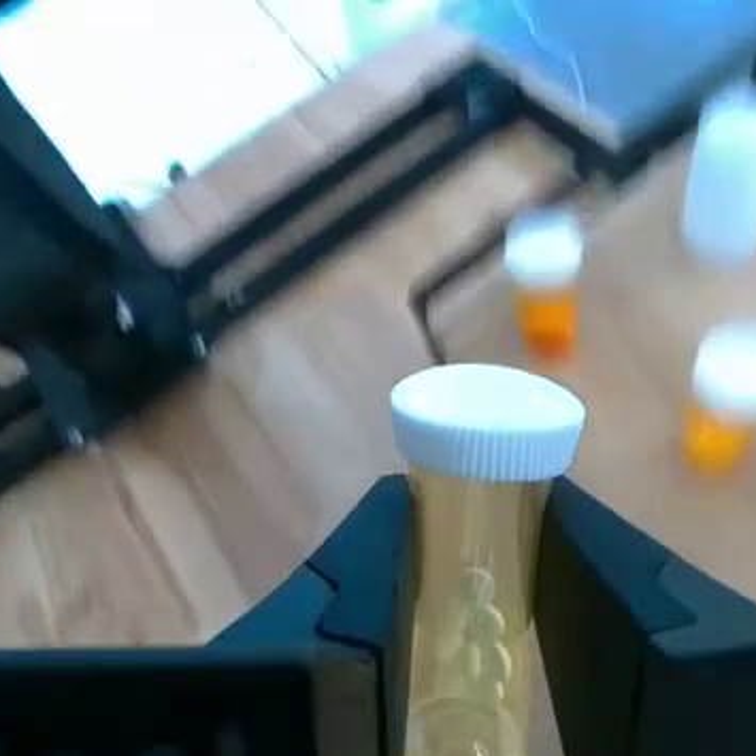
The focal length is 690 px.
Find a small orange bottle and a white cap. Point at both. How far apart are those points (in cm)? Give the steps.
Small orange bottle: pixel (546, 243), depth: about 24.3 cm
White cap: pixel (488, 422), depth: about 8.9 cm
Gap in the image plane: about 6.7 cm
Depth gap = 24.3 - 8.9 = 15.4 cm
Straight-line distance = sqrt(gap in the image plane^2 + depth gap^2) = sqrt(6.7^2 + 15.4^2) = 16.8 cm
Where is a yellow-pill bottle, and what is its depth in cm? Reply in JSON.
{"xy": [744, 360], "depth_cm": 20.6}
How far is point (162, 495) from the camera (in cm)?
46.9
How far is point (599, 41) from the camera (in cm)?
183.1
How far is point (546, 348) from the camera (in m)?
0.284
